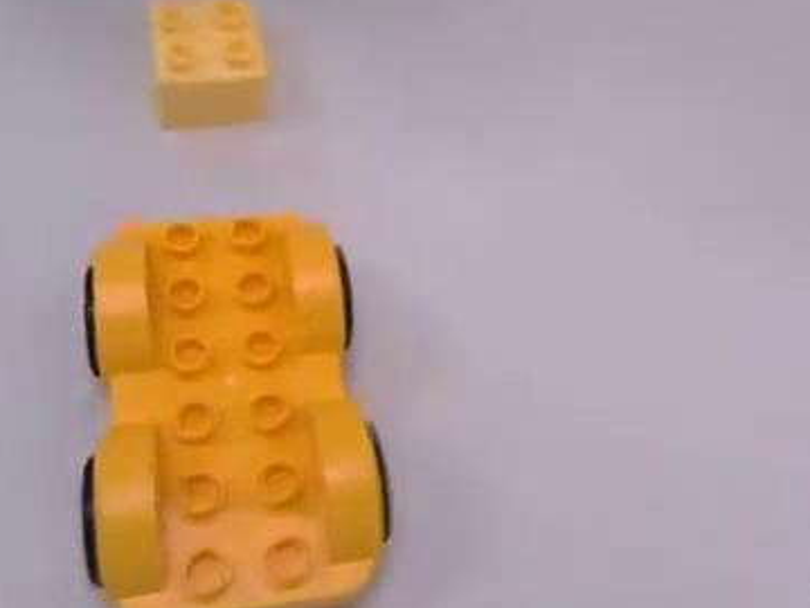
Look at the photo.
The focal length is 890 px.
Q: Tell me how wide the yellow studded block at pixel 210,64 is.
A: About 32 millimeters.
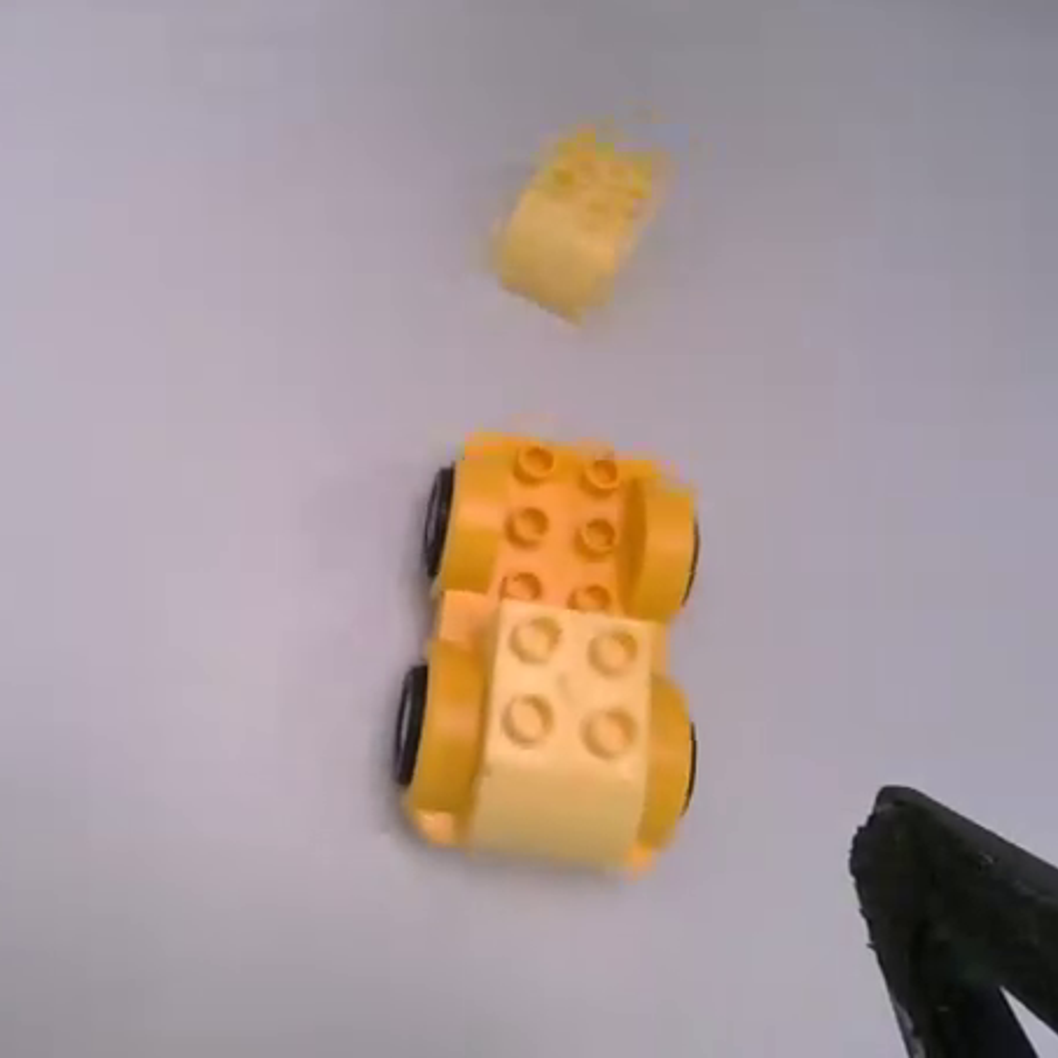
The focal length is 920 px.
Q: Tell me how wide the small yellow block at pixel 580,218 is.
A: About 34 millimeters.
